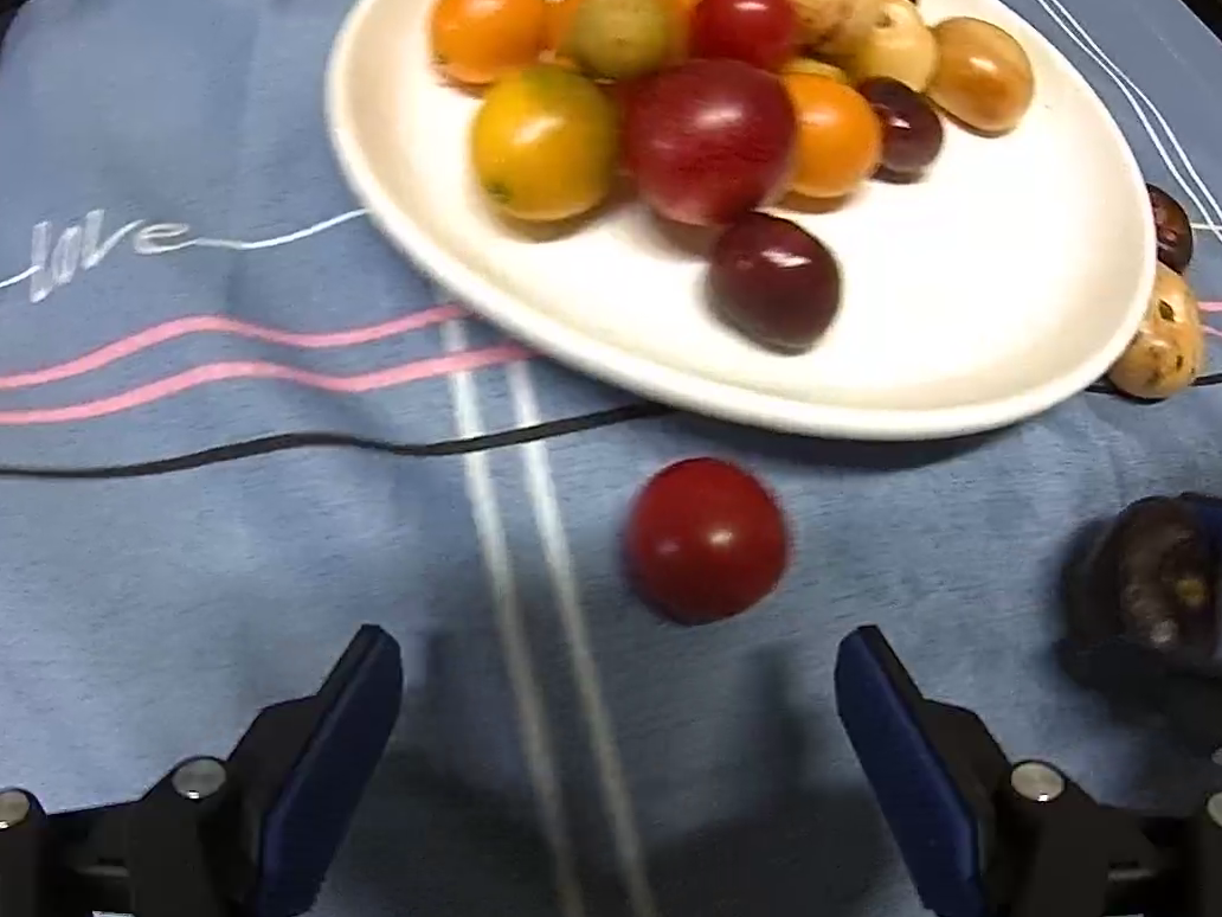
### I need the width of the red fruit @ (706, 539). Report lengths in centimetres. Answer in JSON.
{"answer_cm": 3.3}

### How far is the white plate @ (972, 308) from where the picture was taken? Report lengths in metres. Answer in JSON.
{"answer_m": 0.183}

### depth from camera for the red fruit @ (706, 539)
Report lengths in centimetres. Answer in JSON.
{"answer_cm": 13.4}

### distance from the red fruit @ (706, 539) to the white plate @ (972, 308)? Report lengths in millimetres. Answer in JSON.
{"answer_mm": 111}

